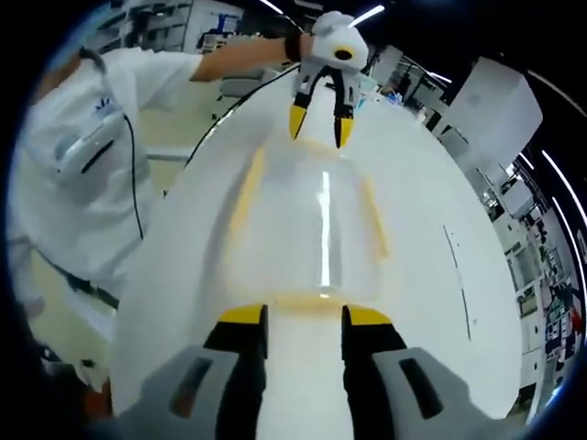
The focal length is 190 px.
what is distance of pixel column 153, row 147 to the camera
~47.7 centimetres.

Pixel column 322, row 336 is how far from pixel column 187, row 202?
~24.0 centimetres.

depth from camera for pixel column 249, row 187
~27.6 centimetres.

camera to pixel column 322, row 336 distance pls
~18.6 centimetres.

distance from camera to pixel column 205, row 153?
~29.2 centimetres.

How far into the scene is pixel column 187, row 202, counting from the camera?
~22.9 centimetres.

